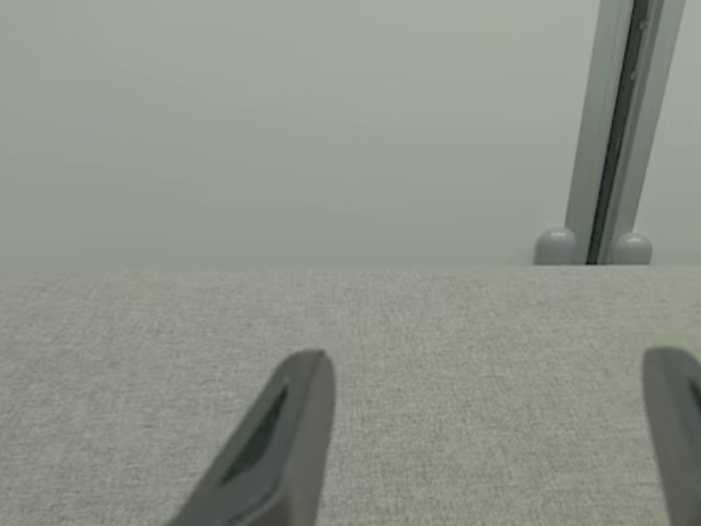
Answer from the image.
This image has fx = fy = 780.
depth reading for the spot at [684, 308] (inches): 14.2
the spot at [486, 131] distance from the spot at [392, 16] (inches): 5.0
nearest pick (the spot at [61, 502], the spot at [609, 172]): spot at [61, 502]
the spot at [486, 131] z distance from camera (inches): 27.4
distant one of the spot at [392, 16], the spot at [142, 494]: spot at [392, 16]
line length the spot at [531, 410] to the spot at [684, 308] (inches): 4.9
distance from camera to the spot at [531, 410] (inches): 11.2
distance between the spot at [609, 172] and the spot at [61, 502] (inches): 24.0
